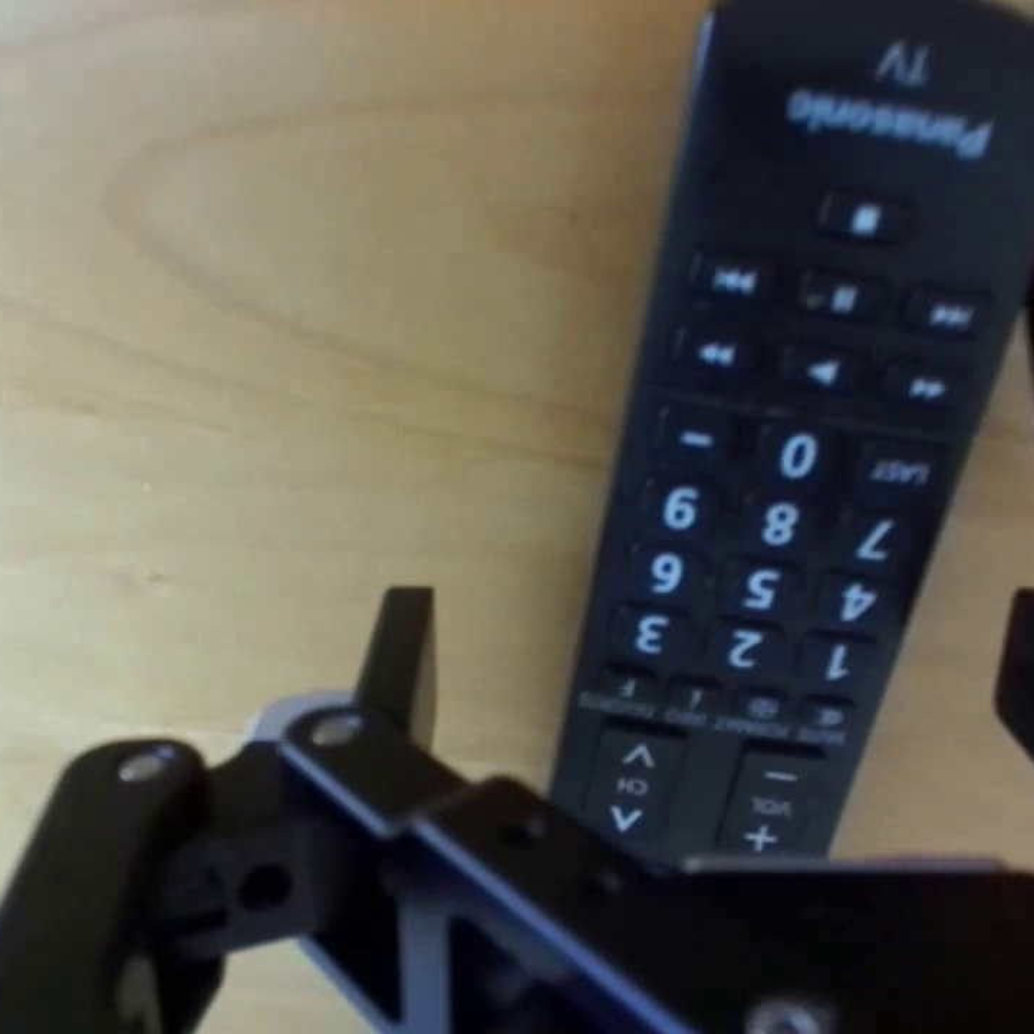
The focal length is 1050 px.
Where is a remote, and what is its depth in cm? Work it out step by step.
Location: (789, 490)
Endpoints: (631, 383), (969, 451)
Size in pixels = √((969 − 631)² + (451 − 383)²) = 345 px
True size ≈ 4.8 cm
Distance = focal length × true size / size in pixels = 1050 × 4.8 / 345 = 14.6 cm
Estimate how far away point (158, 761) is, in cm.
10.6
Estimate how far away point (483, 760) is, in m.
0.203
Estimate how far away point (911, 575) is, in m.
0.156
